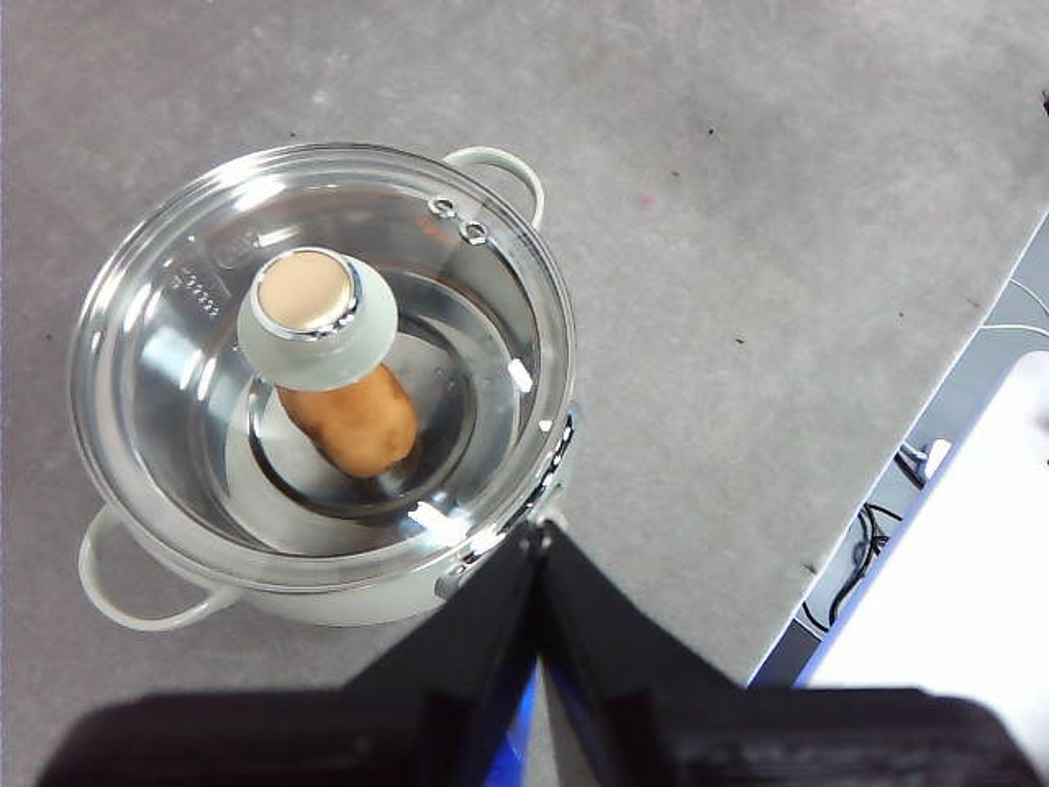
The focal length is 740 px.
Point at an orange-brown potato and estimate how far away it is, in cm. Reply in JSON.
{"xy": [363, 425], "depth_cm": 39.8}
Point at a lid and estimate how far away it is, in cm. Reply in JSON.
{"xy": [190, 443], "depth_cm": 40.1}
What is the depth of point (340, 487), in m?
0.456
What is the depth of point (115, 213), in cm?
54.4
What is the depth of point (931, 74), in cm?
64.2
